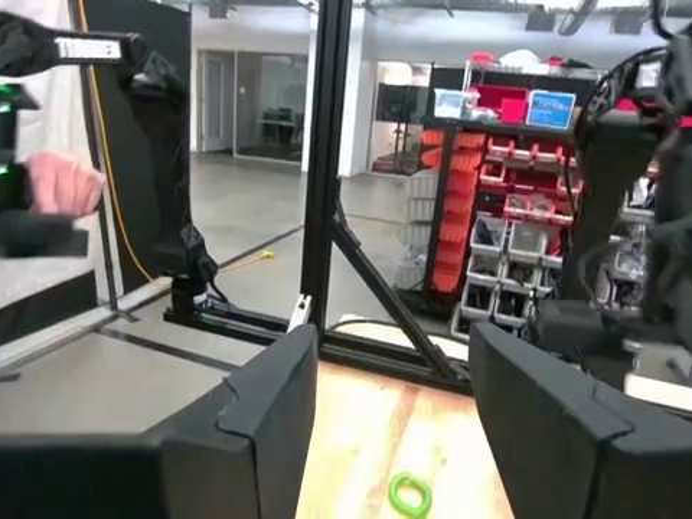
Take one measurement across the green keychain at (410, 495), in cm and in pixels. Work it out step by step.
Actual span ≈ 4.7 cm
Edges: (388, 495), (431, 495)
Span in the image = 431 − 388 = 43 px
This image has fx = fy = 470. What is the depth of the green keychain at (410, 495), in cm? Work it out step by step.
Distance = focal length × actual span ÷ span in the image = 470 × 4.7 ÷ 43 = 51.4 cm
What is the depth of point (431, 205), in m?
2.686
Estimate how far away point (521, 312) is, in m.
2.273
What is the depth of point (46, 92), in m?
2.233
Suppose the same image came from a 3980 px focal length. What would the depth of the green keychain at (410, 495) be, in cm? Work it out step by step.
Distance = focal length × actual span ÷ span in the image = 3980 × 4.7 ÷ 43 = 435.0 cm
